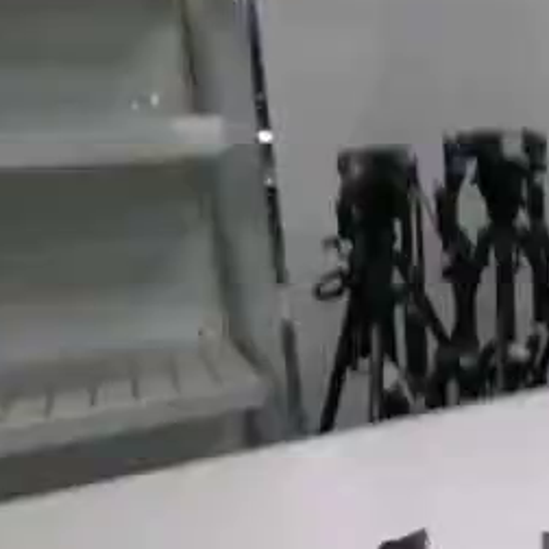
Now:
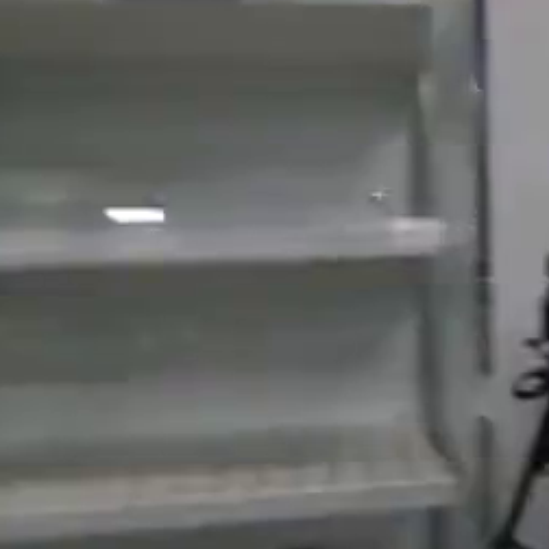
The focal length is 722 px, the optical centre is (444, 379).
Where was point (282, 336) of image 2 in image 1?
[62, 254]
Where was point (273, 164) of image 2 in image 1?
[24, 61]
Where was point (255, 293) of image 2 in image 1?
[24, 208]
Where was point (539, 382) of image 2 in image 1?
[338, 281]
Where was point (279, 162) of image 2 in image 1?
[31, 59]
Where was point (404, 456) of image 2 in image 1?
[209, 366]
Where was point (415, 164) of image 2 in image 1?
[188, 61]
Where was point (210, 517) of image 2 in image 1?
[6, 446]
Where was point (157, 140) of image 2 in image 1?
out of view
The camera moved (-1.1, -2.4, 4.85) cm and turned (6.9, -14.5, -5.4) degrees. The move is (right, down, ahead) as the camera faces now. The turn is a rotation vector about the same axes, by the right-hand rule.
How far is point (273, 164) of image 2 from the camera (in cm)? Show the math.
Same point in image 1: (24, 61)
Lens distortion: too large to triangulate
Estimated depth ≈ 132.5 cm
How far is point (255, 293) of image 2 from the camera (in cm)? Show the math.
Same point in image 1: (24, 208)
Lens distortion: small
Without the rotation = (24, 208) rotated by (-6.9, 14.5, 5.4) degrees = (259, 284)
Disparity in y = 284 − 293 = -9 px, too small to triangulate
Estimated depth ≈ 132.1 cm
